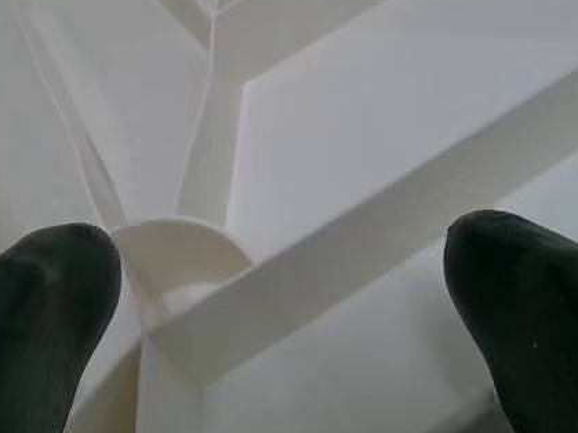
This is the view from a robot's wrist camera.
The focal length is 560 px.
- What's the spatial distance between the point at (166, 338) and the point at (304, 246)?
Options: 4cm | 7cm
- 4cm
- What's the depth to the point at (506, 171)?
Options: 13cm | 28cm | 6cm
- 13cm
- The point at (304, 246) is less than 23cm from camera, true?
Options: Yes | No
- Yes
